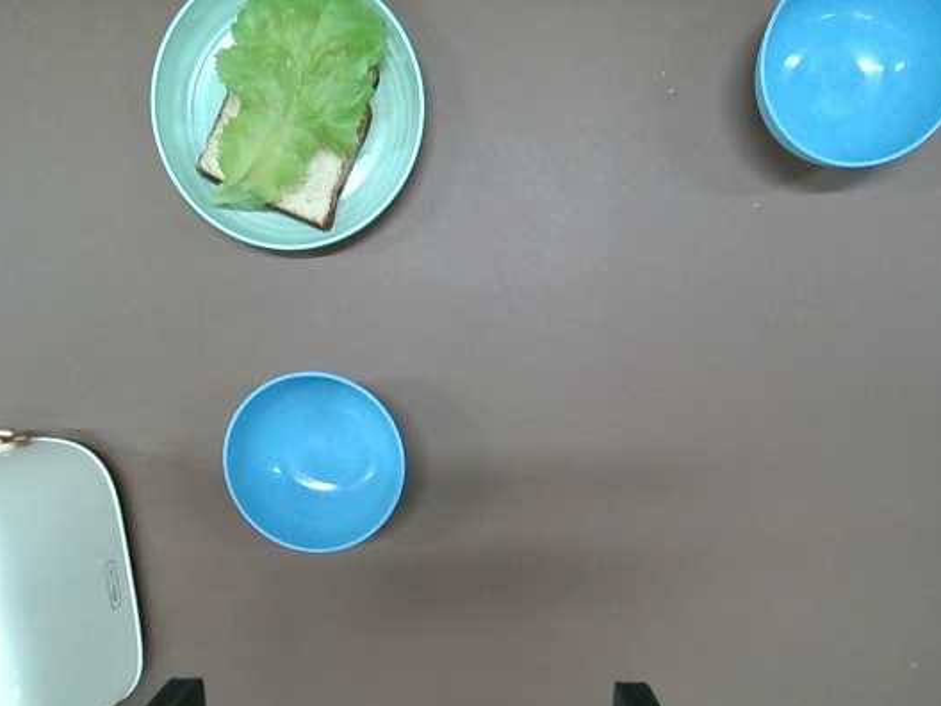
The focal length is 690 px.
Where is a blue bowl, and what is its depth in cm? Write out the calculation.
Pixel: (312, 462)
Edges: (223, 461), (405, 461)
Size in pixels = 405 - 223 = 182 px
True size ≈ 13.5 cm
Depth = focal length · true size / size in pixels = 690 · 13.5 / 182 = 51.2 cm
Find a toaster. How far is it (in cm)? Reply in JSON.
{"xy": [4, 624], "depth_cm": 42.1}
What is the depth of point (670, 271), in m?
0.525
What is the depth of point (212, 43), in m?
0.506
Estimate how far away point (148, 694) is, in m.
0.602
